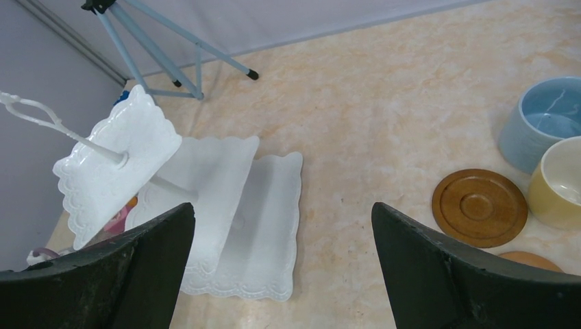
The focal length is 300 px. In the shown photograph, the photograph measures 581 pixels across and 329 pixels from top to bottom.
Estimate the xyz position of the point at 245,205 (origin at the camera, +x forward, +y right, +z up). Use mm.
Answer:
(542, -83, -71)

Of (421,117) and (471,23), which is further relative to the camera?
(471,23)

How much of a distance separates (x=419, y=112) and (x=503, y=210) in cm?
20.0

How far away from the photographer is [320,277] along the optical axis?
438mm

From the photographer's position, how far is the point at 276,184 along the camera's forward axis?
53.0 cm

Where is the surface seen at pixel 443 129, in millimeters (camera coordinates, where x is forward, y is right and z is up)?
(470, 244, 60)

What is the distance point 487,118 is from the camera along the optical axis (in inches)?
17.76

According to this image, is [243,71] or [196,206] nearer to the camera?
[196,206]

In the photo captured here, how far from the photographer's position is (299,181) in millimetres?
512

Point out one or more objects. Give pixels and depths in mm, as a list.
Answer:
- brown coaster (479, 208): 395 mm
- cream mug (565, 181): 354 mm
- blue mug (545, 120): 408 mm

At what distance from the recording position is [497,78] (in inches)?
18.67

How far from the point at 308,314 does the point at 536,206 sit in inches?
12.68

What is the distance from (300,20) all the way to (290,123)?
27.1 centimetres

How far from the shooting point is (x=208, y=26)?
2.446 ft

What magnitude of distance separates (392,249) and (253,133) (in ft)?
1.74

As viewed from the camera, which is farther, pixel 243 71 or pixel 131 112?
pixel 243 71

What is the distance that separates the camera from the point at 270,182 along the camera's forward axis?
0.53 meters

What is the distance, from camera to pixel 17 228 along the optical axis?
70.9 cm
